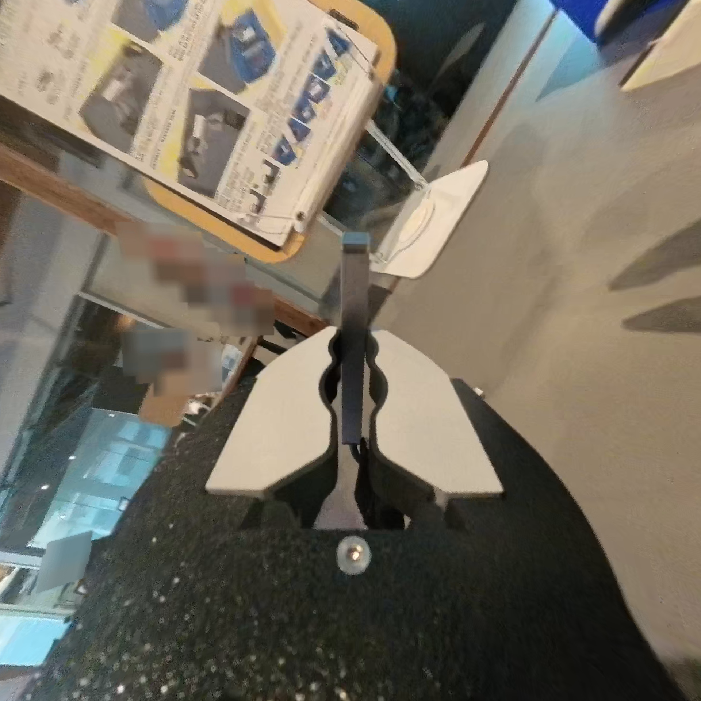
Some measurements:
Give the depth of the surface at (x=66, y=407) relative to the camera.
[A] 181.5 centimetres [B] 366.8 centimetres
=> B
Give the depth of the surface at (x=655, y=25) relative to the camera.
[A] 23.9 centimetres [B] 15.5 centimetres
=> A
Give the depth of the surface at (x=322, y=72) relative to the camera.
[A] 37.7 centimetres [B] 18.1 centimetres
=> A
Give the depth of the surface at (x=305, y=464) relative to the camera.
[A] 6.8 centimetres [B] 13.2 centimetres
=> A
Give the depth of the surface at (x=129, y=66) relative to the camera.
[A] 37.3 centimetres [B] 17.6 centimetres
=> A
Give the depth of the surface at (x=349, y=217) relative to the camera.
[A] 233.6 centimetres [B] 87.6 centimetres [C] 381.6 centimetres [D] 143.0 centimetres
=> C
